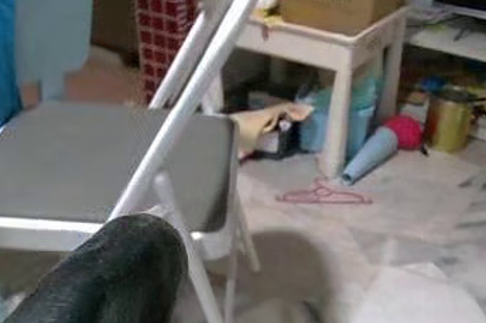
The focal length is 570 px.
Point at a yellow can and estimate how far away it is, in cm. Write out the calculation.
Location: (448, 119)
Edge pixels: (426, 116), (471, 123)
Size in pixels = √((471 − 426)² + (123 − 116)²) = 46 px
Real size ≈ 14.0 cm
Distance from the camera = focal length × real size ÷ size in pixels = 570 × 14.0 ÷ 46 = 173.5 cm
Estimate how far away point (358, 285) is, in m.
1.240
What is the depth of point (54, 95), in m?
0.990
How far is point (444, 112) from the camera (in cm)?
173.8
